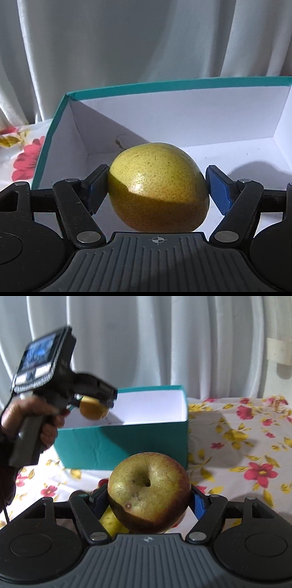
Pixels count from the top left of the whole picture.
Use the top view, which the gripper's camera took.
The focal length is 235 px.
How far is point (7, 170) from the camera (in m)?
0.295
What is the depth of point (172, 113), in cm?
28.2
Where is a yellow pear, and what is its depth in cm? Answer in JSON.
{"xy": [157, 185], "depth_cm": 11.3}
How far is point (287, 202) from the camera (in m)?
0.076
